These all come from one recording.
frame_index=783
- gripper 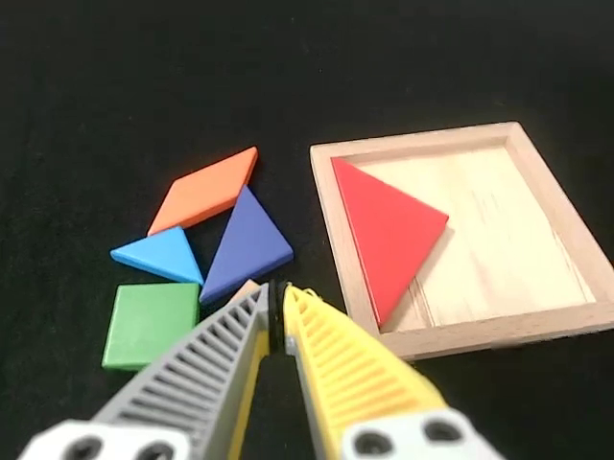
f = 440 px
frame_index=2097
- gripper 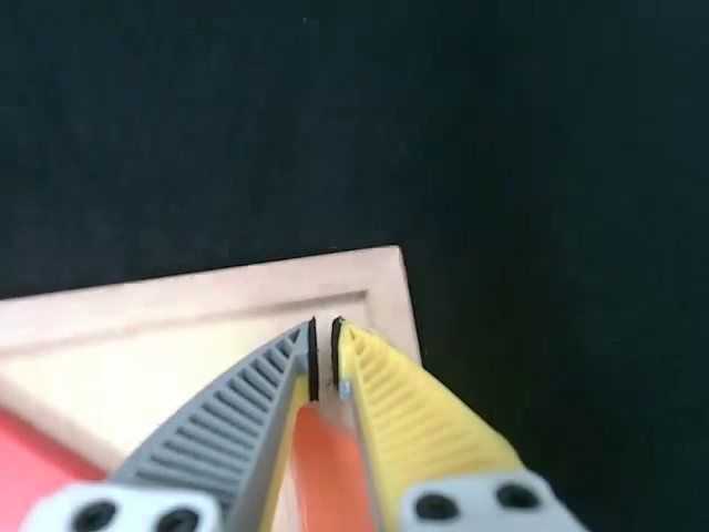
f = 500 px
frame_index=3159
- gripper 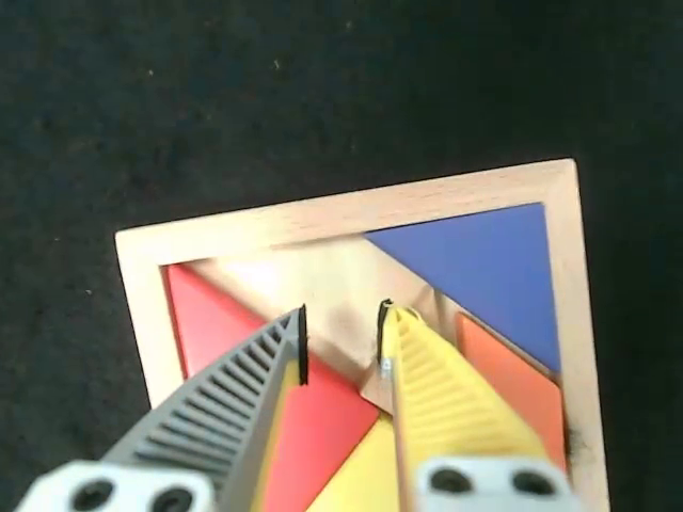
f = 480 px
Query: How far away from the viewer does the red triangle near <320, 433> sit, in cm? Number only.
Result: 13.7
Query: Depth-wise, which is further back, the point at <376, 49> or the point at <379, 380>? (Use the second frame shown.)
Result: point at <376, 49>
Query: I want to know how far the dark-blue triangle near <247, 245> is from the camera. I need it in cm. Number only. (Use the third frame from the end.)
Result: 19.7
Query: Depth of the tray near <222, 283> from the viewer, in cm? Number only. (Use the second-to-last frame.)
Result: 12.1
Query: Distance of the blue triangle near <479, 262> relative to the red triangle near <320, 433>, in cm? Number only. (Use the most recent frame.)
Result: 6.5
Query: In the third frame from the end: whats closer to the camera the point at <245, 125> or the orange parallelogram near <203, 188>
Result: orange parallelogram near <203, 188>
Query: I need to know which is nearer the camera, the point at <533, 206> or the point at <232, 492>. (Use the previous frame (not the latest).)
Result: point at <232, 492>
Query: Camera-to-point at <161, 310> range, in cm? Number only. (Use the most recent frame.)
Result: 13.2
